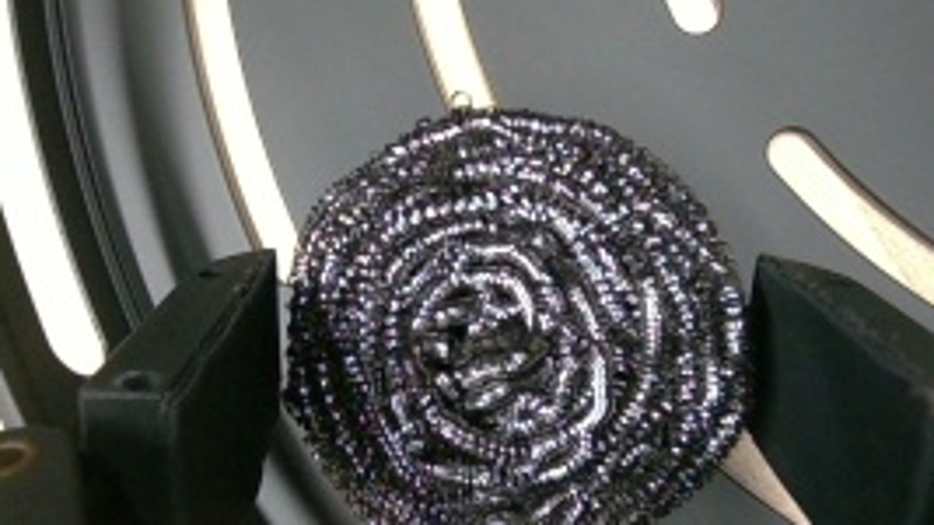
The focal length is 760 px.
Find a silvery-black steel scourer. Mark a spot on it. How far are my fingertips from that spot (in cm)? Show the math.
Where the fingertips would meet: pixel (496, 288), depth ≈ 11.2 cm
Silvery-black steel scourer: pixel (512, 341), depth ≈ 7.9 cm
Forward = object depth − fingertip depth = 7.9 − 11.2 = -3.3 cm
Right of the fingertips ≈ -0.1 cm
Down from the fingertips ≈ 0.3 cm
Distance = √(forward² + right² + down²) = √((-3.3)² + (-0.1)² + 0.3²) = 3.3 cm
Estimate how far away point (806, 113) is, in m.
0.12
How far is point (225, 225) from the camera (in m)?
0.14
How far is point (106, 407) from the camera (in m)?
0.07
